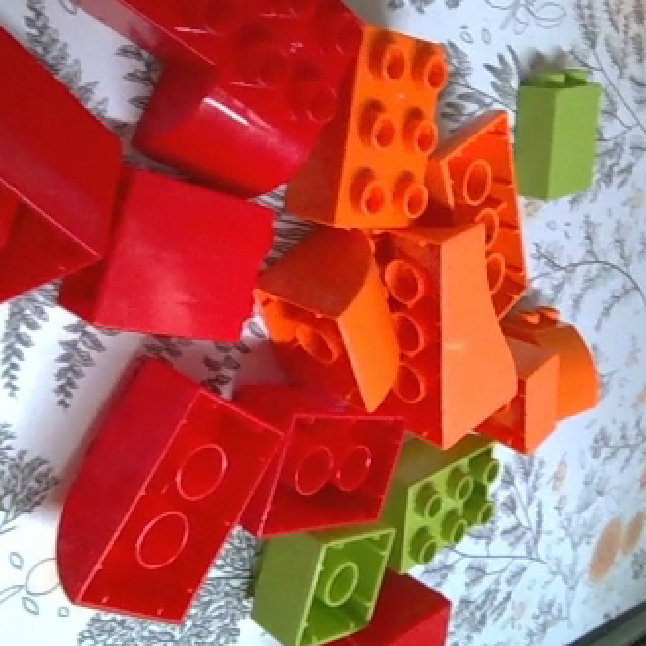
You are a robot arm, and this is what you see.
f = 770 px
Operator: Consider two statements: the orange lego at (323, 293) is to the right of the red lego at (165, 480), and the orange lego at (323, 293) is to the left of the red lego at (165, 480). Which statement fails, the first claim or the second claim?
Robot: the second claim
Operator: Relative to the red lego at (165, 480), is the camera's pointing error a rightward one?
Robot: yes
